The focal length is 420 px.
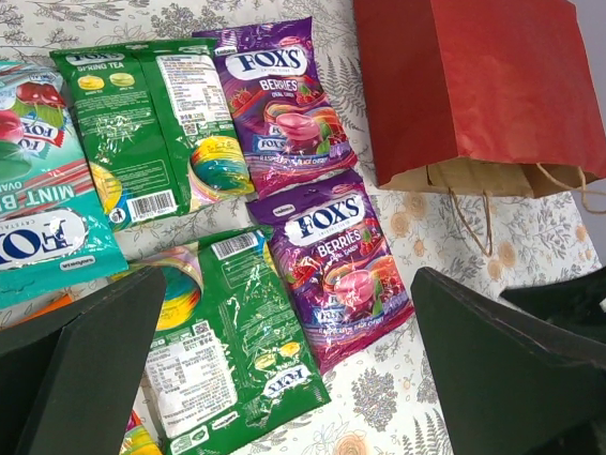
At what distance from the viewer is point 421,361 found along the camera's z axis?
18.48 inches

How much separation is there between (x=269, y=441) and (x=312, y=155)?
0.865 ft

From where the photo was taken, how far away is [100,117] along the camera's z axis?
12.43 inches

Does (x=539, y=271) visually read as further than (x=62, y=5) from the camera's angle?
Yes

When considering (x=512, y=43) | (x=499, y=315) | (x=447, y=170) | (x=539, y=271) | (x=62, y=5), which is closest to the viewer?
(x=499, y=315)

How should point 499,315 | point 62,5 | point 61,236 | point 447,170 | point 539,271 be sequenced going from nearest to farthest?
point 499,315, point 61,236, point 62,5, point 447,170, point 539,271

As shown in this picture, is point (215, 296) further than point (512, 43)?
No

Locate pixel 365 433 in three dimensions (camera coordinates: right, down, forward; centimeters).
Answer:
(6.2, 20.3, 41.2)

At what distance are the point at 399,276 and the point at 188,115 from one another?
27.1cm

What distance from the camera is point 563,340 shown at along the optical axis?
8.2 centimetres

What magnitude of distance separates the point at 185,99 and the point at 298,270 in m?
0.18

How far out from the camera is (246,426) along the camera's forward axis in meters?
0.33

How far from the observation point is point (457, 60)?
421 millimetres

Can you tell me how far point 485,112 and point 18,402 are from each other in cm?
45.3

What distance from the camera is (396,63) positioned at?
46.0 centimetres

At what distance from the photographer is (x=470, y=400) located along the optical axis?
0.10m

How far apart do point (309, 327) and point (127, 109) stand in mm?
243

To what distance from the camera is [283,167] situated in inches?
15.41

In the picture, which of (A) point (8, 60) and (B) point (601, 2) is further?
(B) point (601, 2)

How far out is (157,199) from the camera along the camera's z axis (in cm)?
33.3

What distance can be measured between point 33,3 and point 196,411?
35.0cm

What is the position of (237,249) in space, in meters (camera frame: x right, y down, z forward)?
(-0.054, 0.018, 0.338)

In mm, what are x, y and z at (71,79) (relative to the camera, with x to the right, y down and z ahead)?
(-176, -112, 309)
